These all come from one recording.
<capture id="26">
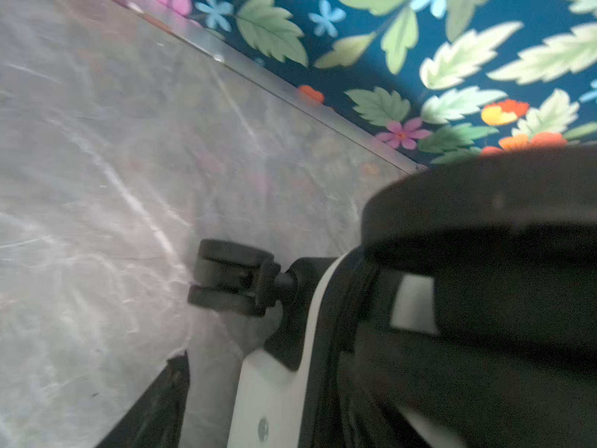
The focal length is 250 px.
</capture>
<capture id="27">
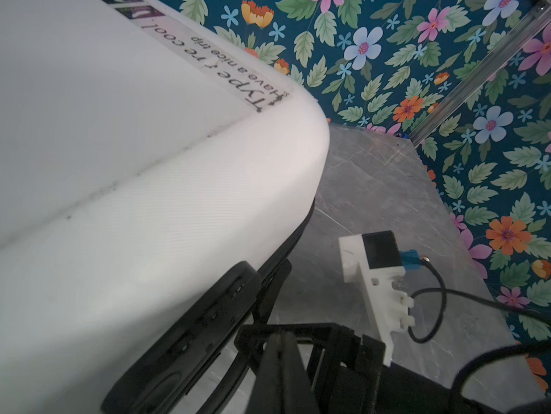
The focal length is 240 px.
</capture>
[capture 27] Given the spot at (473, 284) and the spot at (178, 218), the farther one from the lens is the spot at (473, 284).
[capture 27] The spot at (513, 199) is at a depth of 567 millimetres.
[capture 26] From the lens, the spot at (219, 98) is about 234 millimetres away.
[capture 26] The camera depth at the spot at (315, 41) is 245 millimetres.
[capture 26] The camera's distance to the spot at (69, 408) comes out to 144 millimetres.
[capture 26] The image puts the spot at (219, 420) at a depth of 193 millimetres.
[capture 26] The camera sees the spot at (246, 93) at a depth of 252 millimetres.
